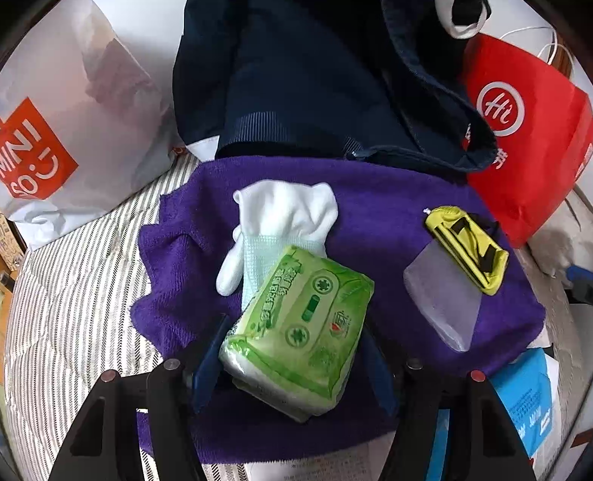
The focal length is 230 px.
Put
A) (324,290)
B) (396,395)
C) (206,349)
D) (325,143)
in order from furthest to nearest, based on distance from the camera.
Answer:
(325,143) → (324,290) → (206,349) → (396,395)

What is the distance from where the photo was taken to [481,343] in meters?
0.14

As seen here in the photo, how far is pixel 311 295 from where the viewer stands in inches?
4.23

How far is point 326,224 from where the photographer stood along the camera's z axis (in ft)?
0.54

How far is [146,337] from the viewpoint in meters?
0.09

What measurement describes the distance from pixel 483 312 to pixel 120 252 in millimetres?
341

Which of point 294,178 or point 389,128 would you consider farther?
point 389,128

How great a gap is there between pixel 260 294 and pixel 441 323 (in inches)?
5.54

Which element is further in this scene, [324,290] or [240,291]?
[240,291]

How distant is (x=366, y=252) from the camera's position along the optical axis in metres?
0.19

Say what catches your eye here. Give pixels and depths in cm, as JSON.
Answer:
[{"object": "purple towel", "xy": [391, 192], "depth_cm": 22.6}]

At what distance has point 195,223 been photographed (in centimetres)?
14.3

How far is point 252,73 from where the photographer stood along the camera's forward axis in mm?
200

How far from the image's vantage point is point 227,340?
0.09 m

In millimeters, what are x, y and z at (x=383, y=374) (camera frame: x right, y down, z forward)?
(34, 51, 74)

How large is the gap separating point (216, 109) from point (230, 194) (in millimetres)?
101

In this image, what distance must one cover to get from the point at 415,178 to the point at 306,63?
0.17 metres

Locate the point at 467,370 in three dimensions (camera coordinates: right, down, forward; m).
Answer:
(0.136, 0.098, 0.124)
